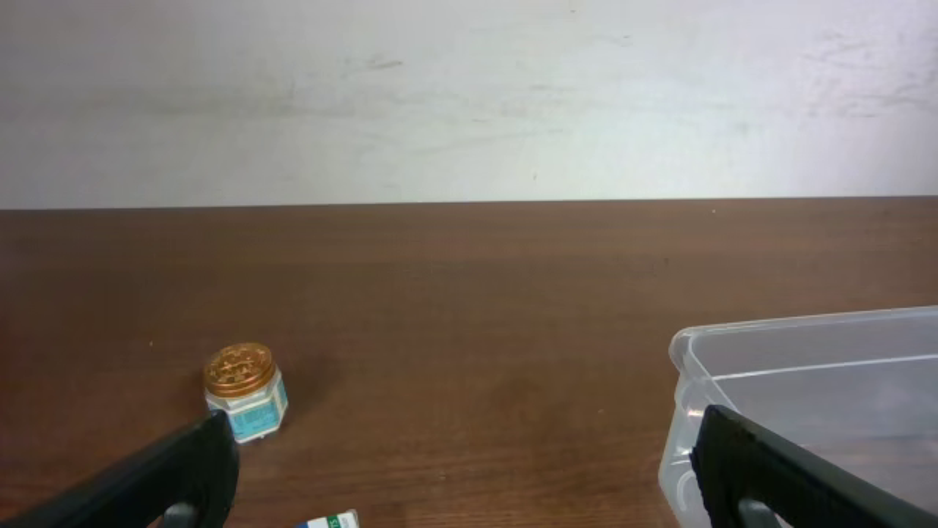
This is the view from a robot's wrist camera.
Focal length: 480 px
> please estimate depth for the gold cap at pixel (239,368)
Estimated at 0.276 m.
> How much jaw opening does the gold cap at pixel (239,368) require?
Close to 0.039 m.
